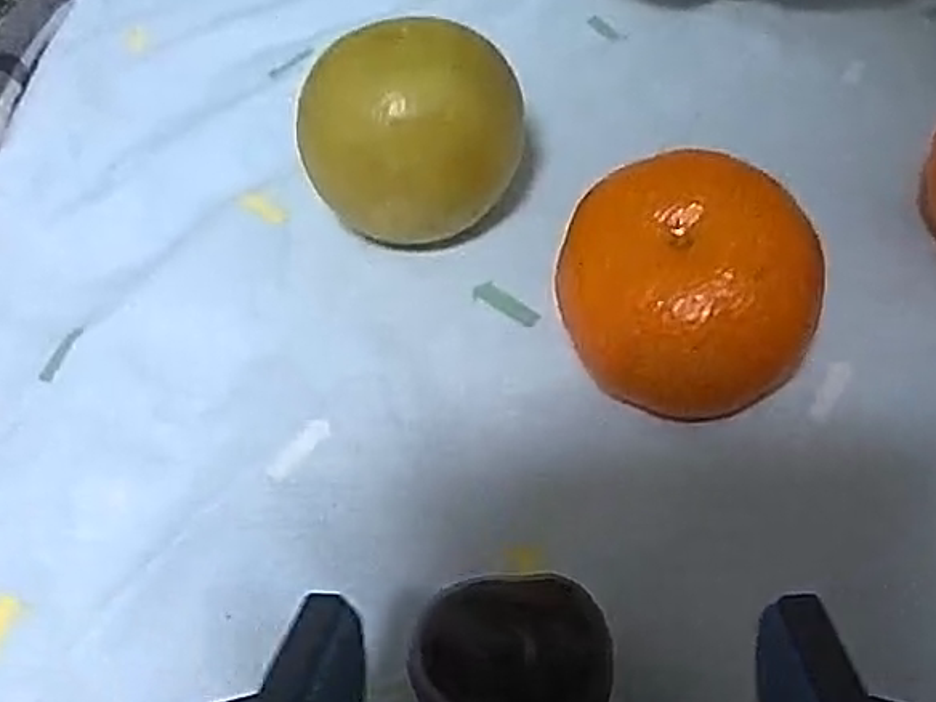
If the photo is flipped horizontally, on which side of the round orange fruit located at (x=691, y=278) would the yellow-green round fruit located at (x=406, y=117) appear: right or left?

right

When the yellow-green round fruit located at (x=406, y=117) is pulled away from the round orange fruit located at (x=691, y=278), which side of the yellow-green round fruit located at (x=406, y=117) goes first, right or left?

left

